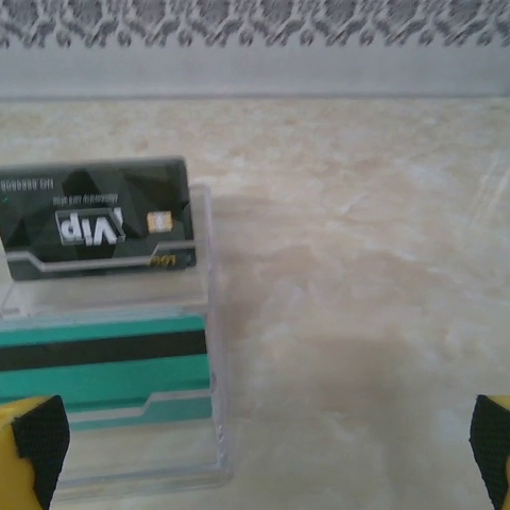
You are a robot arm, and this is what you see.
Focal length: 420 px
How much left-right adjustment before the fingers are lined up with the black VIP card at 91,218?
A) 8.3 cm to the left
B) 8.3 cm to the right
A
Depth estimate for the green card at 83,362, please.
A) 16.1 cm
B) 7.3 cm
C) 35.5 cm
A
Left or right: where is the green card at 83,362 relative to the jaws?
A) right
B) left
B
Looking through the gripper camera, what's the vertical distance between the gripper's aim line and the black VIP card at 91,218?
0.5 cm up
Distance from the jaw tips to the black VIP card at 91,218 along the approach axis?
A) 11.5 cm
B) 2.5 cm
C) 5.4 cm
A
